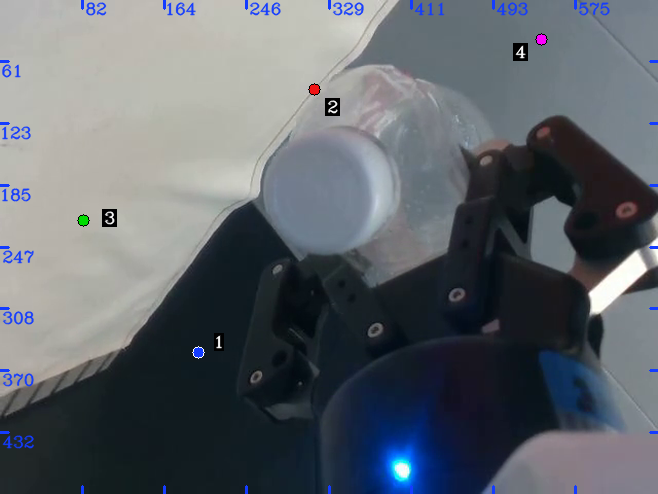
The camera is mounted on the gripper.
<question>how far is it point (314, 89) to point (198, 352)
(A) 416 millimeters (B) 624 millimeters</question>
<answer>B</answer>
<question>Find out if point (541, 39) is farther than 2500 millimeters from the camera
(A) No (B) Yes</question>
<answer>A</answer>
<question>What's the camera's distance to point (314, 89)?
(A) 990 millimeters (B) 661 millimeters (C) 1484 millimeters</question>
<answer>B</answer>
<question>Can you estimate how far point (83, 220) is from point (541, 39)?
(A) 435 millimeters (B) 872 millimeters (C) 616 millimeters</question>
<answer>B</answer>
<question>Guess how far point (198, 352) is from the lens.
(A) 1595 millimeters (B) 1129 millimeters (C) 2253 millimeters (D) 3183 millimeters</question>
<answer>B</answer>
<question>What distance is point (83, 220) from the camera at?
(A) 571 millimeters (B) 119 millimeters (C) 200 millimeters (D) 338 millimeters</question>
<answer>A</answer>
